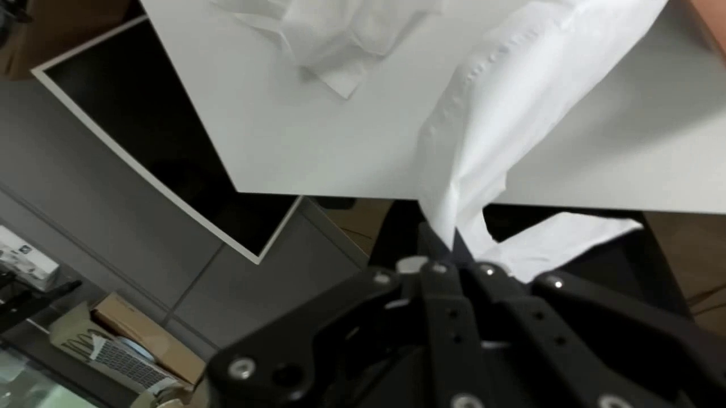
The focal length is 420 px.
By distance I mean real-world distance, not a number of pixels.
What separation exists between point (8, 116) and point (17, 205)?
0.229 metres

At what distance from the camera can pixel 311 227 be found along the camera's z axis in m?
1.632

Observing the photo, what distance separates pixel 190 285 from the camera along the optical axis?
48.73 inches

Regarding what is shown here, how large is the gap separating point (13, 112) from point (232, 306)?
0.767 m

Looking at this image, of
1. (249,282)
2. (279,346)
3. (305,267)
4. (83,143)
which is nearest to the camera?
(279,346)

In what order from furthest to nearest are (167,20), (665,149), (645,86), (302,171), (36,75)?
(36,75), (302,171), (167,20), (665,149), (645,86)

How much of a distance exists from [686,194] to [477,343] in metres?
0.516

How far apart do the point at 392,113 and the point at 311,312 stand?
44.7cm

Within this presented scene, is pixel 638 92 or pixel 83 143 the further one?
pixel 83 143

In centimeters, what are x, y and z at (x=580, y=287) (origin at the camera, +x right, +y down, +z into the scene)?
(6.1, 2.3, 11.8)

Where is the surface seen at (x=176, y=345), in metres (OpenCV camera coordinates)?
(-0.520, 0.386, 1.150)

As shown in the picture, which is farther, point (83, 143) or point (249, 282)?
point (249, 282)

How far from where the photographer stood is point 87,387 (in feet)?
4.226

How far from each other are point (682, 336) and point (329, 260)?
61.50 inches

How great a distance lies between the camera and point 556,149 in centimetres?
48.7

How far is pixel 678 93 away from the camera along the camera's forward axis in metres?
0.409

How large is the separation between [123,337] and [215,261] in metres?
0.317

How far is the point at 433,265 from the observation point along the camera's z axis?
128mm

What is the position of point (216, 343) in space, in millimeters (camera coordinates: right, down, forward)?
(-442, 411, 1240)

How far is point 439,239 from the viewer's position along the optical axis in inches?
5.90

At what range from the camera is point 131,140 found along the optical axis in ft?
3.610

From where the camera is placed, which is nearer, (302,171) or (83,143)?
(302,171)

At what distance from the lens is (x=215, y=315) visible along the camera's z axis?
126.4cm
